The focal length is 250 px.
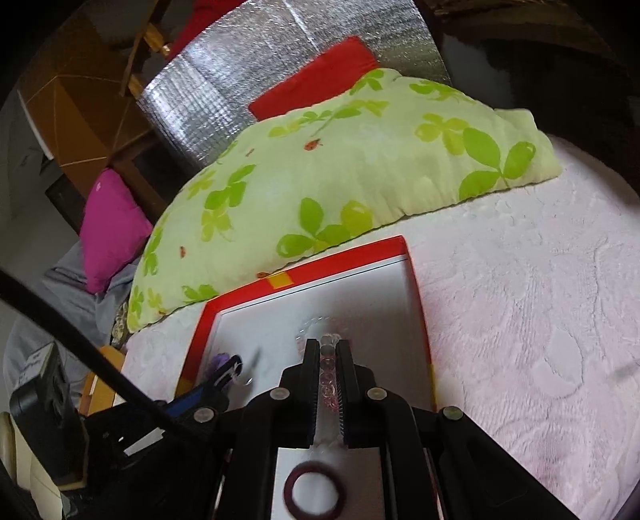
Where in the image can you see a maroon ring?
[314,496]

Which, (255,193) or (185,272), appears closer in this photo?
(255,193)

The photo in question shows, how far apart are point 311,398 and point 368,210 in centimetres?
21.5

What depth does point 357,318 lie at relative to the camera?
0.680 ft

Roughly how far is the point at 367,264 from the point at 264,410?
184mm

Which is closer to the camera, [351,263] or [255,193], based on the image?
[351,263]

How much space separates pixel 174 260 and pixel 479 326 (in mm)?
420

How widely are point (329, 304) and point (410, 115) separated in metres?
0.231

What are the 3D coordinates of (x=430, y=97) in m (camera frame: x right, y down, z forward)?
(0.153, -0.266, 0.256)

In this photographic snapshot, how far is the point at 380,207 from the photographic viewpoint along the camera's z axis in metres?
0.247

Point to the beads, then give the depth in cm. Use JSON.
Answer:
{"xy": [328, 372], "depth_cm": 12.1}

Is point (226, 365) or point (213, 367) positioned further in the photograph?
point (213, 367)

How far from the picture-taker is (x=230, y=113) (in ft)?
2.168

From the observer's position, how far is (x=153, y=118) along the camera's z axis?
632 mm

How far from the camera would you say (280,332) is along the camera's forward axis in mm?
241

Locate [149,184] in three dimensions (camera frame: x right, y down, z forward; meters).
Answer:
(-0.661, -0.367, 0.703)

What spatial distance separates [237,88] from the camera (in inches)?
23.18

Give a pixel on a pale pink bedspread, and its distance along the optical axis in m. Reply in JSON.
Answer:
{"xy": [520, 320], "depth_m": 0.140}

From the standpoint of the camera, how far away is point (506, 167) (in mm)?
182

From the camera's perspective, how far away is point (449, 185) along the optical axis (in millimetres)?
216
